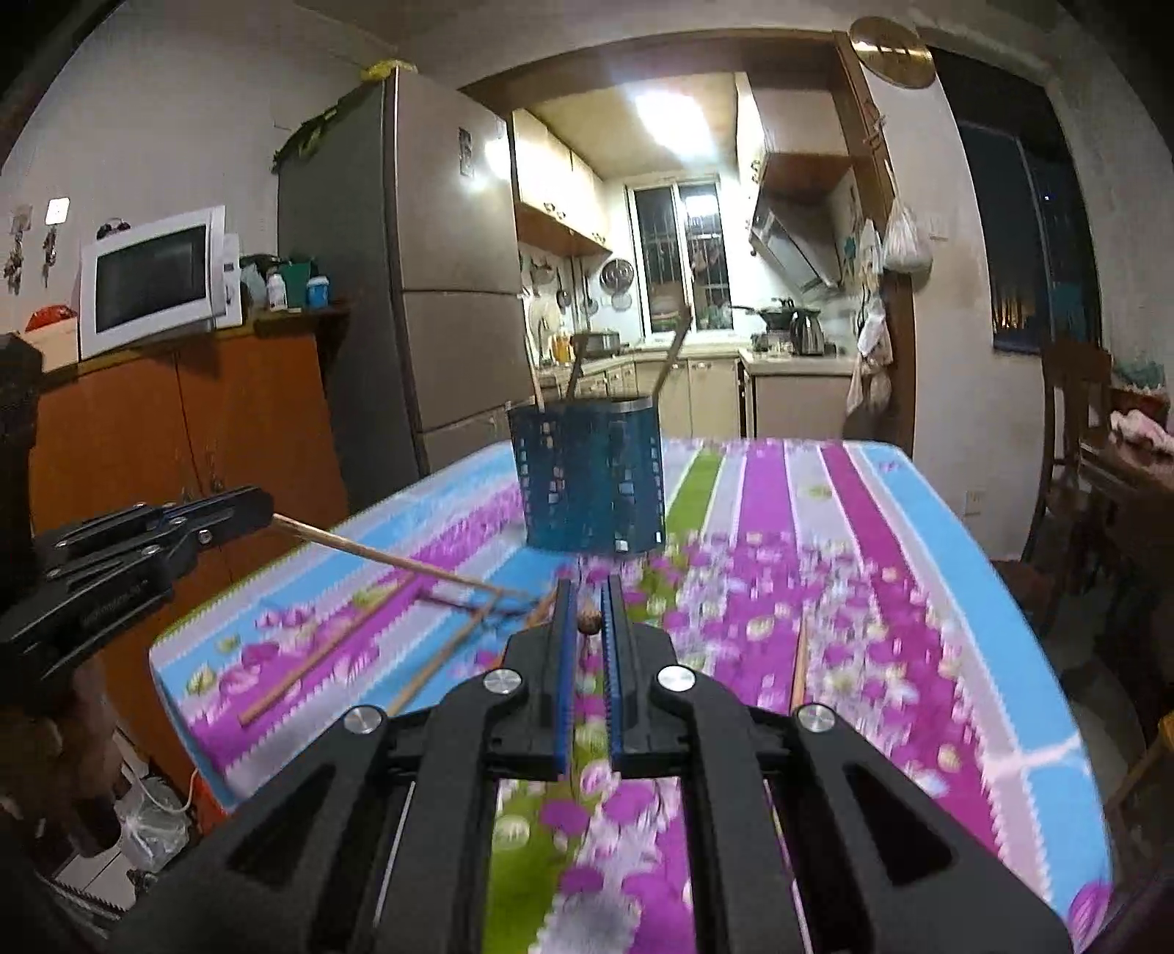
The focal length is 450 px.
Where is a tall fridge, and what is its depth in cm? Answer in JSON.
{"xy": [401, 203], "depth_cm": 86.3}
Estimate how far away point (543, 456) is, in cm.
41.2
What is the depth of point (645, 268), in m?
3.427
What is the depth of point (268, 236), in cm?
102.4
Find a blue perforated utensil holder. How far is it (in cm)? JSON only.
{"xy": [588, 459], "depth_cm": 39.0}
